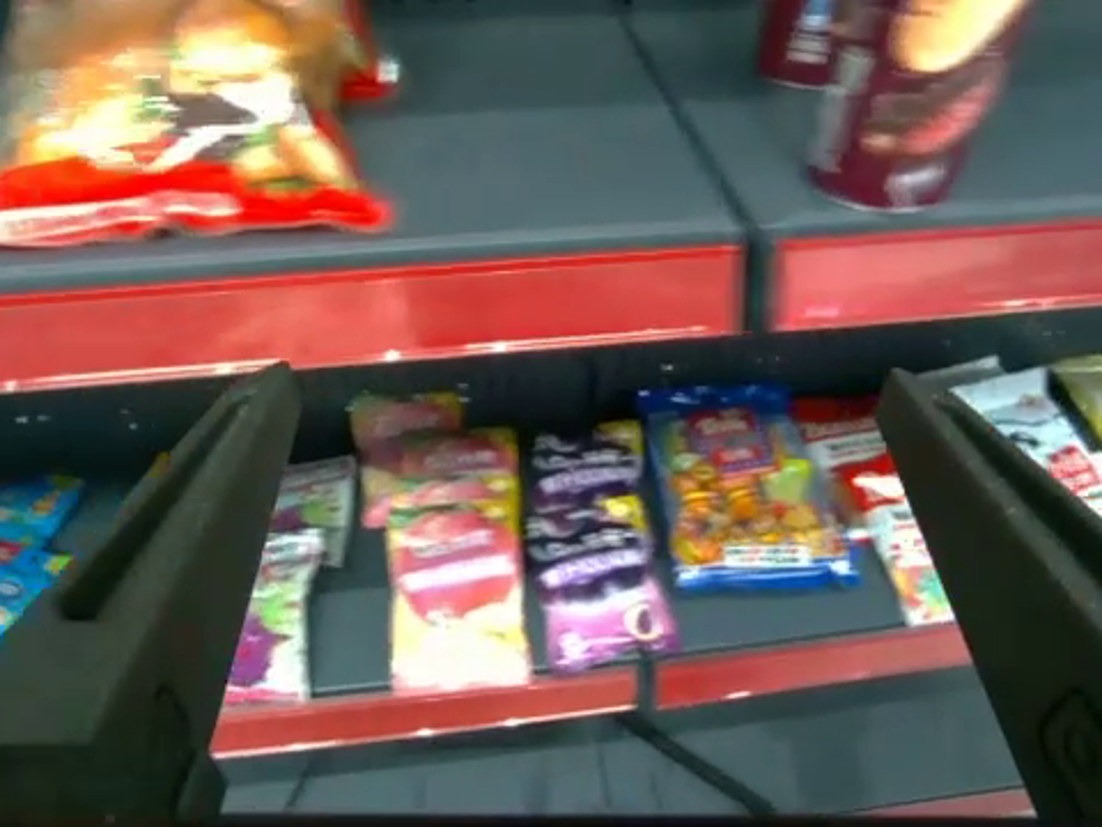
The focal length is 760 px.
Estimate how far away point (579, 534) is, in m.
0.70
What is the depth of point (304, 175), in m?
0.32
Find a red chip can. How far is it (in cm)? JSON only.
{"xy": [795, 49], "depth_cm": 43.2}
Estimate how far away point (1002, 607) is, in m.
0.10
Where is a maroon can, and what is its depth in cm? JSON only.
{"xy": [921, 56], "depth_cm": 29.7}
